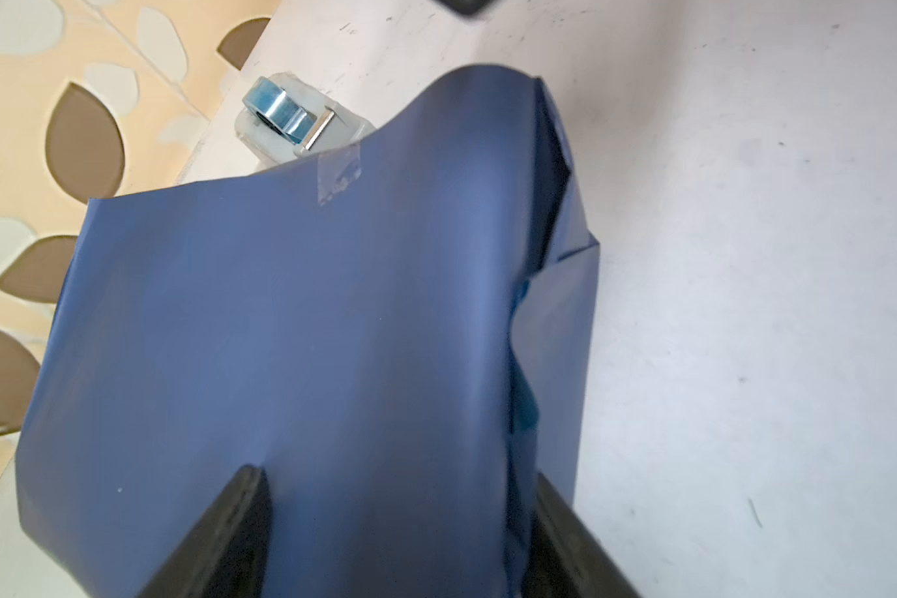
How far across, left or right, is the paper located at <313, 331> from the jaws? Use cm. 2.2 cm left
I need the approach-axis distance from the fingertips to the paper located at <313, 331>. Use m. about 0.032 m
